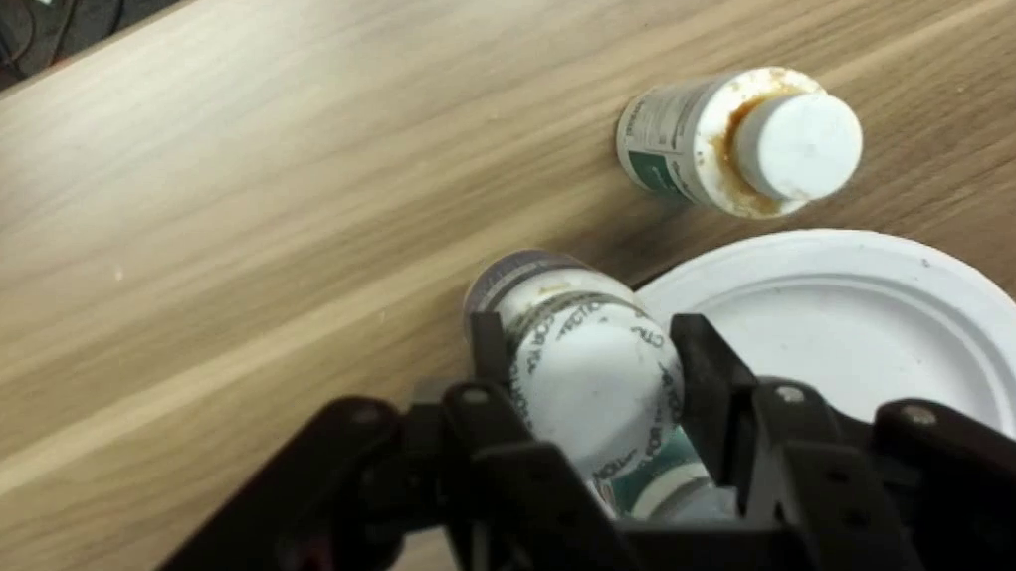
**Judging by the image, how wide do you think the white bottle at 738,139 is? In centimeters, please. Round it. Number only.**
4

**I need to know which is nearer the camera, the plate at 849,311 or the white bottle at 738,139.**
white bottle

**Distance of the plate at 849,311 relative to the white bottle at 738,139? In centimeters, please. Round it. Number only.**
14

